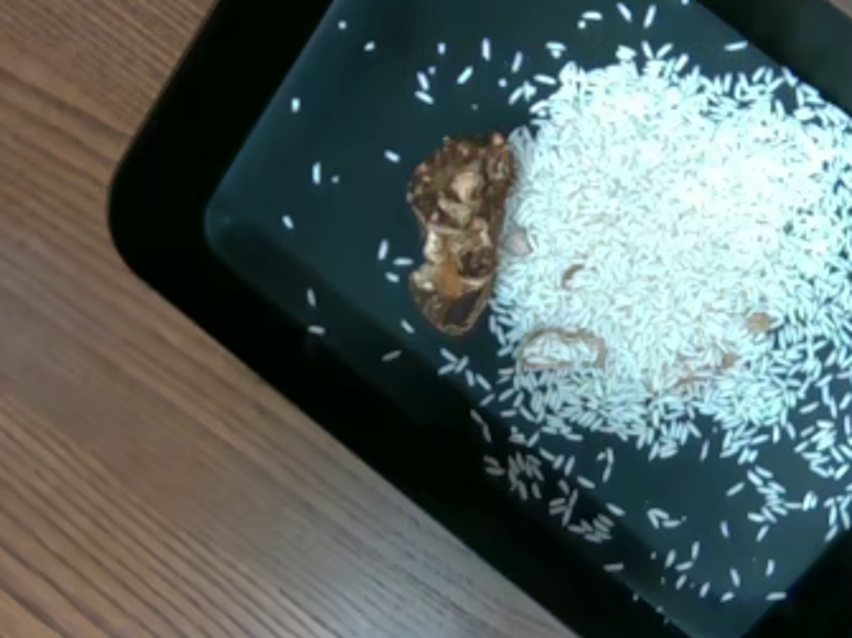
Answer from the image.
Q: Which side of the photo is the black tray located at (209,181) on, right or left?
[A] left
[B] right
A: A
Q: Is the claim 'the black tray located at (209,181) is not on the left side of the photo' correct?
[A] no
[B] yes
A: A
